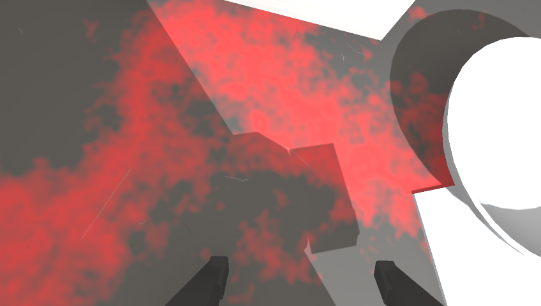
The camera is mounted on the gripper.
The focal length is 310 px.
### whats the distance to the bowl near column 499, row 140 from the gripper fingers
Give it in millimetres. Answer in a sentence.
The distance from the fingertips to the bowl is 148 mm.

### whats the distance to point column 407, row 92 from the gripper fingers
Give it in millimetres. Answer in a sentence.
The distance from the fingertips to point column 407, row 92 is 128 mm.

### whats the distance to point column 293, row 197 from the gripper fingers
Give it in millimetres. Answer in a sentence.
The distance from the fingertips to point column 293, row 197 is 36 mm.

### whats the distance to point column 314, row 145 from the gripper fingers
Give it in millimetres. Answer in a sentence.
The distance from the fingertips to point column 314, row 145 is 66 mm.

